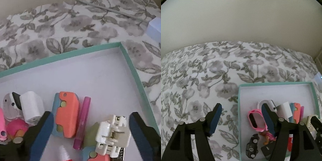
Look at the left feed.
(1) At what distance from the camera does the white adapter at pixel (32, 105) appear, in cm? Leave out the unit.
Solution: 18.7
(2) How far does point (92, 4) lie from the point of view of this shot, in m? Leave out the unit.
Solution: 0.343
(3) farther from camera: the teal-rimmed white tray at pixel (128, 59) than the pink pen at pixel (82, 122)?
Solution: yes
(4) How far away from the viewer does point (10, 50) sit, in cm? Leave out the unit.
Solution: 29.6
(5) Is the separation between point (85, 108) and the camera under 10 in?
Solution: yes
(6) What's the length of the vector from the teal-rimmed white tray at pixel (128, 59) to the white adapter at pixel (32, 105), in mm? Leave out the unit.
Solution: 173
